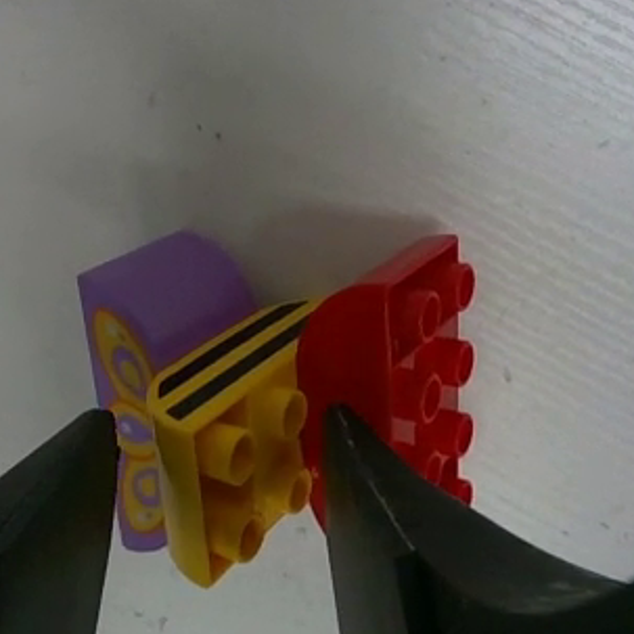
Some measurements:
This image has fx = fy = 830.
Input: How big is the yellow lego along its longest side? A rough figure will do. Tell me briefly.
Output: Probably 46 mm.
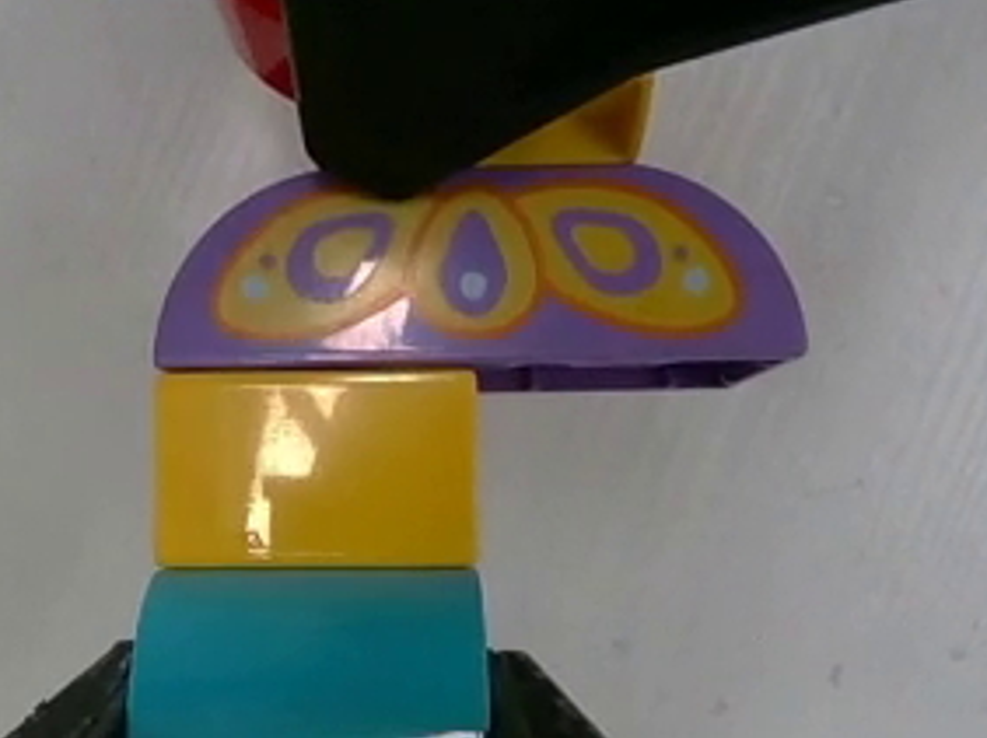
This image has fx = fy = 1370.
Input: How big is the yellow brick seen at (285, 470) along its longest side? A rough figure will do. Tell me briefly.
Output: Probably 31 mm.
